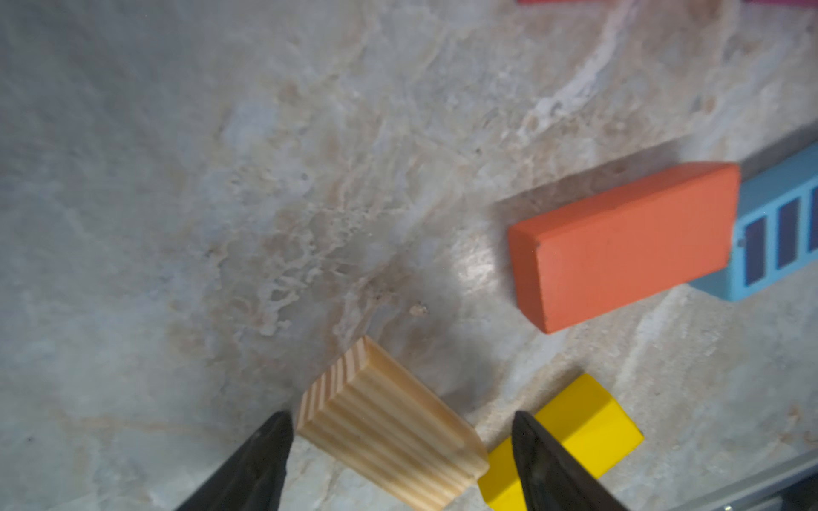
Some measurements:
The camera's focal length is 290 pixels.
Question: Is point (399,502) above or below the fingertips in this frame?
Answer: Below

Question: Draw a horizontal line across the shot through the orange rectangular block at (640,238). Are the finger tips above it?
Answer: No

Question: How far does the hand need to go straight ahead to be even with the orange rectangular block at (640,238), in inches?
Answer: ~0.4 inches

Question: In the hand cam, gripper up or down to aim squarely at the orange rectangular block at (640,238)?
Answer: Up

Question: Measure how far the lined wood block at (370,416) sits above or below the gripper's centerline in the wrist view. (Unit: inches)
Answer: 0.5 inches up

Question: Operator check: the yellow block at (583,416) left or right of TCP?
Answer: Right

